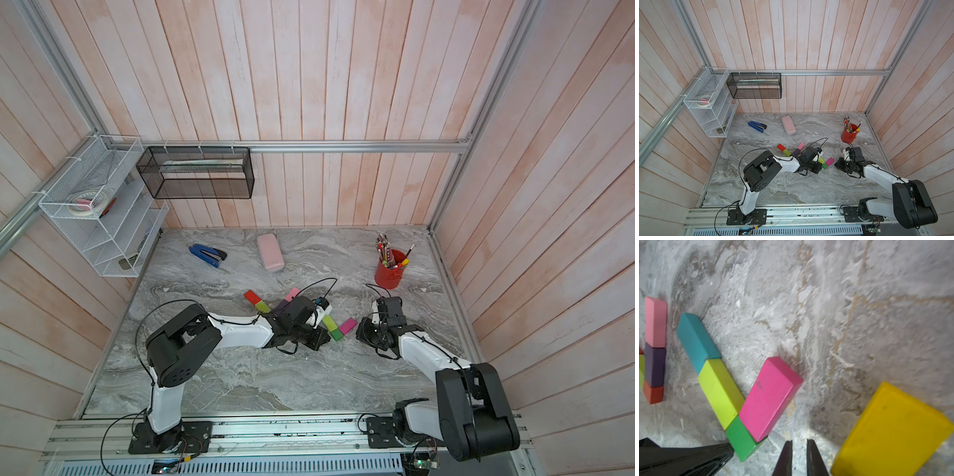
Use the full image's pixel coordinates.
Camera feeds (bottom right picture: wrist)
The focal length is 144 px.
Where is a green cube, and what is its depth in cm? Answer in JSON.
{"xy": [742, 440], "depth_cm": 12.7}
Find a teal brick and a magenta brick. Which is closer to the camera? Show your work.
Teal brick: at (696, 340), depth ≈ 14.7 cm
Magenta brick: at (770, 395), depth ≈ 10.6 cm
Compare the depths: 10.6 < 14.7
Answer: magenta brick
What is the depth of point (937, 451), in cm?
7.5
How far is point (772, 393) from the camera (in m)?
0.105
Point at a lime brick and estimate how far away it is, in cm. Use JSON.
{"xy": [721, 393], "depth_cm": 13.5}
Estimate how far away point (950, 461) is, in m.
0.073
